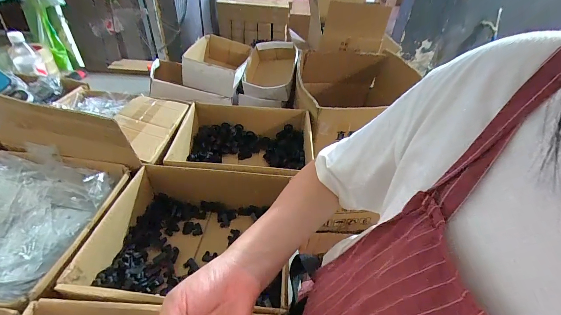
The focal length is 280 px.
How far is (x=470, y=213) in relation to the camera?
0.178m

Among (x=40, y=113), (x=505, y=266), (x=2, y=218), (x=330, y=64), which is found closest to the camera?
(x=505, y=266)

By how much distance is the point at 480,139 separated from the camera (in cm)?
18.7

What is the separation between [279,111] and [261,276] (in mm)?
517

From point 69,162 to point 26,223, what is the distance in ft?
0.479

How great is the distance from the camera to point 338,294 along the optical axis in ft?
0.820

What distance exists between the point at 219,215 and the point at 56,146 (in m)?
0.340

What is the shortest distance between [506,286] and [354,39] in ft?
3.549

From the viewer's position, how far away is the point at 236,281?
0.879ft

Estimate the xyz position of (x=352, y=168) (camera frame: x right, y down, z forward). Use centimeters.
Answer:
(8.6, 1.3, 32.9)

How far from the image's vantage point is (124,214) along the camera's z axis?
503 millimetres

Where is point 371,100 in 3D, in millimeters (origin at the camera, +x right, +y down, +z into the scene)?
(403, -252, 1224)

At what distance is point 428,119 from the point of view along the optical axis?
23.2 centimetres

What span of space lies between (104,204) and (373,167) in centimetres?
42.9

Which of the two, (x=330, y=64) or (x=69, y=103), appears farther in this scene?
(x=330, y=64)

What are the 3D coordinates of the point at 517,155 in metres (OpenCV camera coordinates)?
(0.145, -0.001, 0.169)

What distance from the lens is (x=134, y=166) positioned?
536mm

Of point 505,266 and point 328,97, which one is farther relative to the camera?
point 328,97

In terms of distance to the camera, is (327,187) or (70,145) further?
(70,145)

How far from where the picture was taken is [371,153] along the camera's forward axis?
0.304m

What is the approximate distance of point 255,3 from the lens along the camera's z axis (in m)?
1.992

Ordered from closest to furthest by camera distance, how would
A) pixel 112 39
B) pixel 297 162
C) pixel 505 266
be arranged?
pixel 505 266 < pixel 297 162 < pixel 112 39

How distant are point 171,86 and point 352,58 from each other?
0.632 meters
